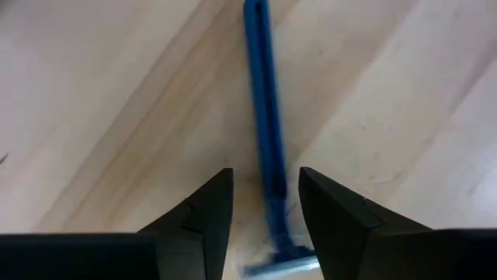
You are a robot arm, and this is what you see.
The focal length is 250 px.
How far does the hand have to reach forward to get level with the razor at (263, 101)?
7 mm
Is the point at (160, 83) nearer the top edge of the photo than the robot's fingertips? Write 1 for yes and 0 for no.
1
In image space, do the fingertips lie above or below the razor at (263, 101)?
below
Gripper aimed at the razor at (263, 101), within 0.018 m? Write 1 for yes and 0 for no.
0
